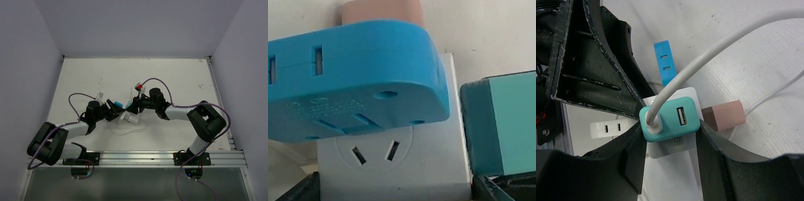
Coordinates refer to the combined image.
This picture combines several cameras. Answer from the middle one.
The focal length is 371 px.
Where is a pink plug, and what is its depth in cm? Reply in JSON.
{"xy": [385, 8], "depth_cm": 18.2}
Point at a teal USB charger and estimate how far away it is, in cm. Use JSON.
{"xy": [522, 119], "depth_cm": 14.8}
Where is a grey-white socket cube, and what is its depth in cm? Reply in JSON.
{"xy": [394, 162], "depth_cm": 13.9}
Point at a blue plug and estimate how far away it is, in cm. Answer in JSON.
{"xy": [328, 81], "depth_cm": 9.1}
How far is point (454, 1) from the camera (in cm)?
31.0
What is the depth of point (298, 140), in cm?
13.7
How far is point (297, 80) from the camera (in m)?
0.092
